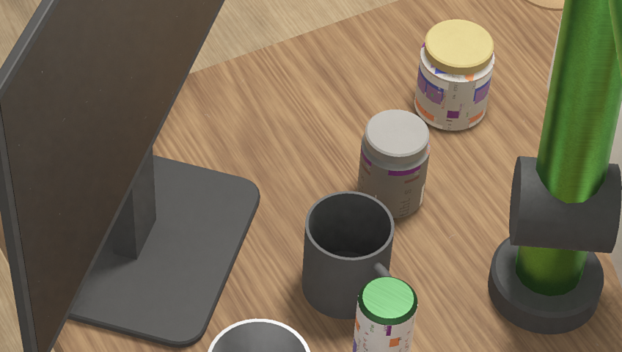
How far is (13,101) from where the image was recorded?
1.115 metres

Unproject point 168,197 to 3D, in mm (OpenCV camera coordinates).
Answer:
(-146, 22, 1642)

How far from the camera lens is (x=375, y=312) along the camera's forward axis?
1.403m

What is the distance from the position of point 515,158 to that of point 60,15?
2.234 feet

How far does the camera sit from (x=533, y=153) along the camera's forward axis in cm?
171.5

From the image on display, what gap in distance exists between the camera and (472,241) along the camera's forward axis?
1.632 metres

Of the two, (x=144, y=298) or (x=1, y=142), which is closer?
(x=1, y=142)

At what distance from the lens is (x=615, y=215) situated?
4.764 ft

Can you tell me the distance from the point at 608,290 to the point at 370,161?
0.882ft

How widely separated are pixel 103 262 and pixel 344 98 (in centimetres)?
34.2

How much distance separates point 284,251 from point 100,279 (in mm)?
185

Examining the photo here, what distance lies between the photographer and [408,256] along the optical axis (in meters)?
1.617

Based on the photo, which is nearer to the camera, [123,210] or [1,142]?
[1,142]

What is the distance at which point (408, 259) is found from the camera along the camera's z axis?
1.614 m

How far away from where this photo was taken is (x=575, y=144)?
1.412m

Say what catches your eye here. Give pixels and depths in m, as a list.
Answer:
- mug (345, 237): 1.596 m
- jar (394, 160): 1.578 m

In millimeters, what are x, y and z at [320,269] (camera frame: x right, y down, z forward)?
(9, 88, 1518)

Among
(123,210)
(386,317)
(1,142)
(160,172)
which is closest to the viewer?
(1,142)
